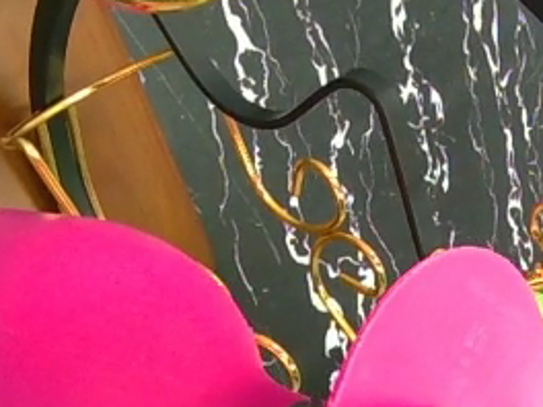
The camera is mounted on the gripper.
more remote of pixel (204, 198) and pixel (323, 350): Pixel (323, 350).
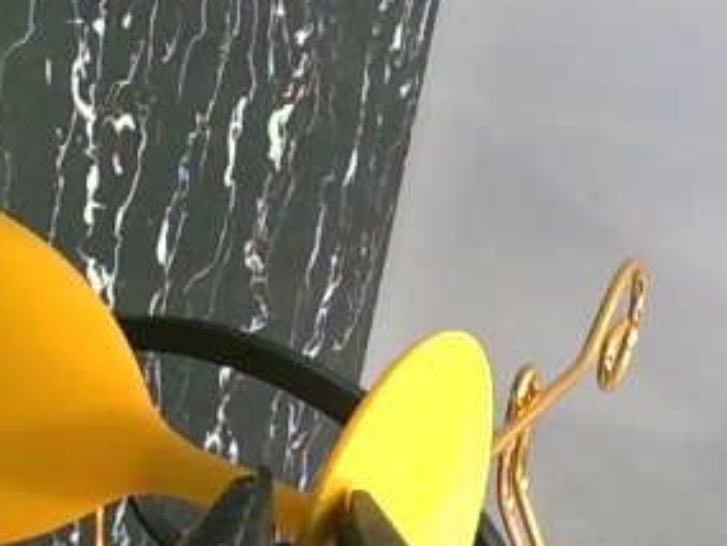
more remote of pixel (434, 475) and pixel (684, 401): Pixel (684, 401).
